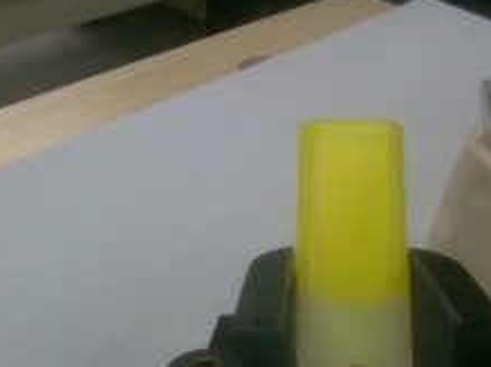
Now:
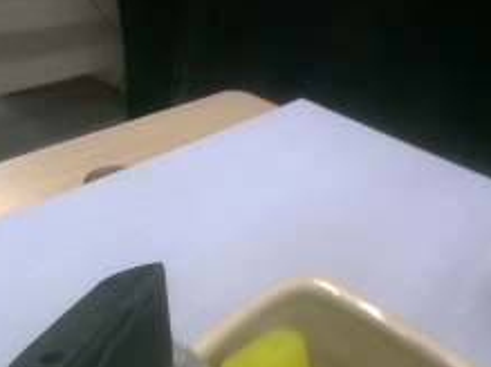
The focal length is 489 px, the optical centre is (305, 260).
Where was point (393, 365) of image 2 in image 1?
out of view
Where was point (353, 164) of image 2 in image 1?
[486, 53]
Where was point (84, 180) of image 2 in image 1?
[238, 67]
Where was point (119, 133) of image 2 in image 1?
[256, 28]
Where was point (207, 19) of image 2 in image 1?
out of view
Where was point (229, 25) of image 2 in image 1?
out of view
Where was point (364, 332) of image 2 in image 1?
out of view
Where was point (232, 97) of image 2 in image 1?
out of view
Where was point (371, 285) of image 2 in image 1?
out of view
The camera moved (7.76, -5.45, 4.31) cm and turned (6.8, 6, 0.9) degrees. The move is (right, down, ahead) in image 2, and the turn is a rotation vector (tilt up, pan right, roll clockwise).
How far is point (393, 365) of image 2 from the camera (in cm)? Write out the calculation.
Same point in image 1: out of view, so can't triangulate
Depth ≈ 16.6 cm
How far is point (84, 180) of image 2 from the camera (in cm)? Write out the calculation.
Same point in image 1: (238, 67)
Lens distortion: small
With the camera's turn undone = (238, 67) rotated by (-6.8, -6, -0.9) degrees = (186, 130)
Shift in x = 186 - 84 = 102 px
Pixels from centre = 186 - 305 = -119 px
Depth = (focal length * move right - pixels from centre * move ahead) / shift = (489 * 7.76 - (-119) * 4.31) / 102 = (3794.64 - (-512.89)) / 102 = 4307.53 / 102 = 42.2 cm
